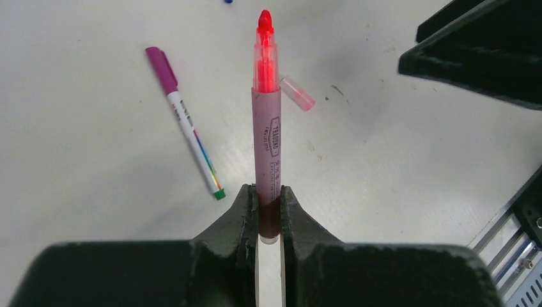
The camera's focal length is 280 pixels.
Given the spot at pixel [286, 93] and the spot at pixel [441, 249], the farther one from the lens is the spot at pixel [286, 93].
Looking at the spot at pixel [22, 248] and the spot at pixel [298, 60], the one further back is the spot at pixel [298, 60].
The distance from the camera to the spot at pixel [40, 117] is 0.214 m.
The spot at pixel [470, 205] sits 0.324 m from the camera.
